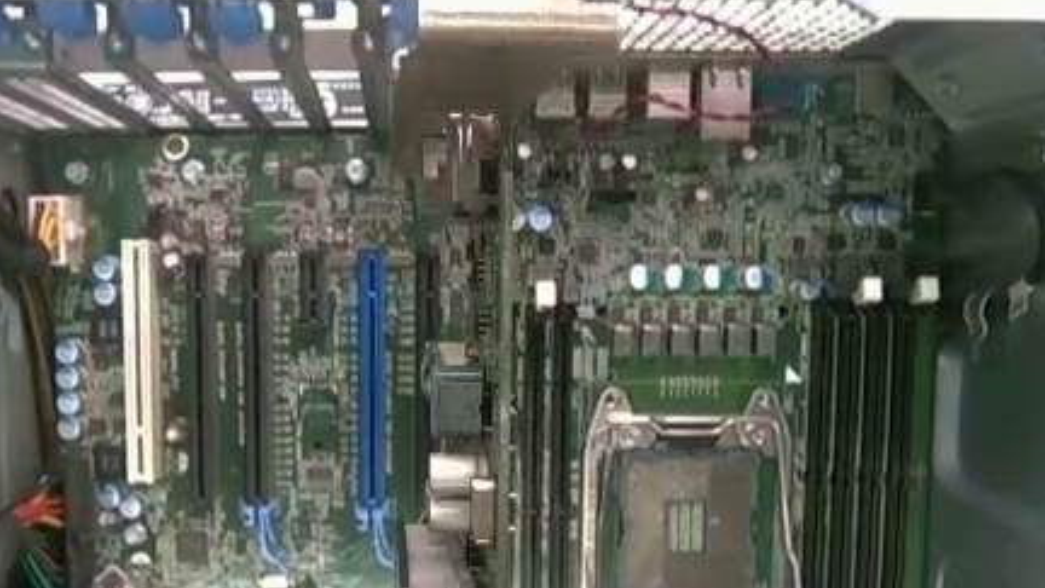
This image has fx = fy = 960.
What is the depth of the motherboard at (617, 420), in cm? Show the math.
Physical span ≈ 31.7 cm
Edge pixels: (58, 395), (930, 434)
Span in the image = √((930 − 58)² + (434 − 395)²) = 873 px
Distance from the camera = focal length × physical span / span in the image = 960 × 31.7 / 873 = 34.9 cm
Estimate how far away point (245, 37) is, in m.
0.22
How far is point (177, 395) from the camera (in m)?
0.34
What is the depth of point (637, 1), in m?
0.21
